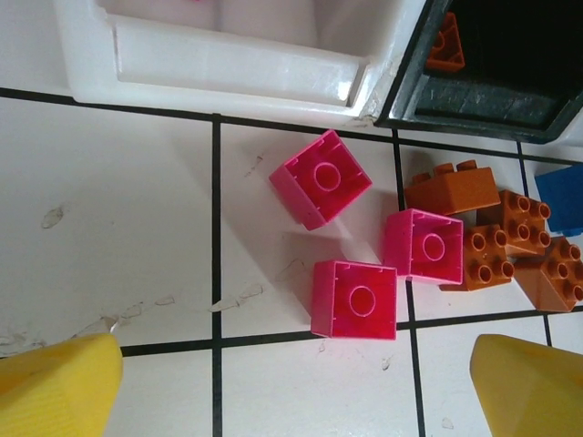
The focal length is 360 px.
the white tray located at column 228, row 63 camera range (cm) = 13.0
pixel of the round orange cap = no round orange cap in view
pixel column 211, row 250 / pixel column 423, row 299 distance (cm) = 11.3
